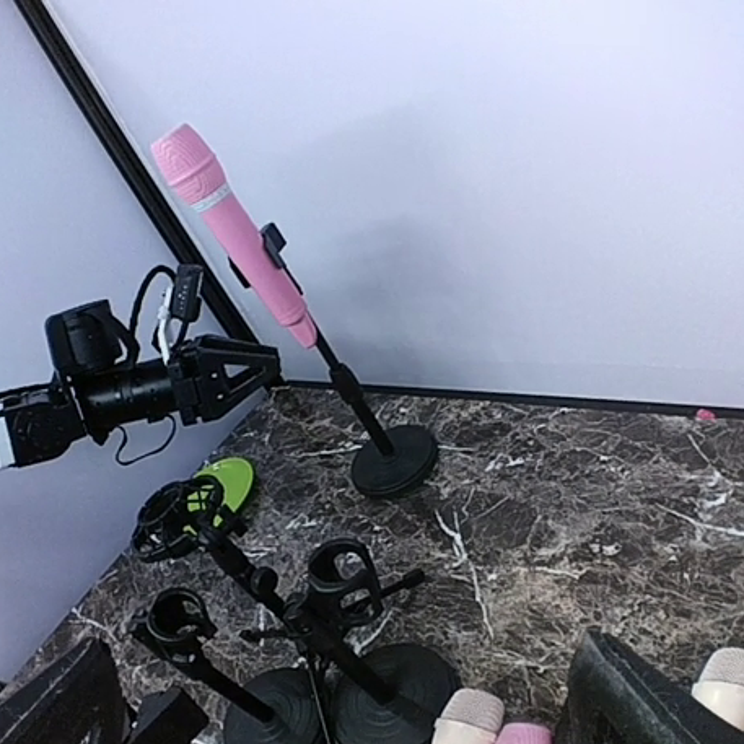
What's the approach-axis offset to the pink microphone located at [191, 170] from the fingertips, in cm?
37.4 centimetres forward.
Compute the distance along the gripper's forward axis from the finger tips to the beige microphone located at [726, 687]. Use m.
0.090 metres in the pointing direction.
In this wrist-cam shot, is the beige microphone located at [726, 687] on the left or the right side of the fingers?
That's right.
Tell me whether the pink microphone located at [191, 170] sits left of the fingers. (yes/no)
Yes
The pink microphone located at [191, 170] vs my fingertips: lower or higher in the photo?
The pink microphone located at [191, 170] is higher in the photo.
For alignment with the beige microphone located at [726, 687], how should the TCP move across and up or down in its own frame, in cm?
Move the gripper 23.5 centimetres right and 18.8 centimetres down.
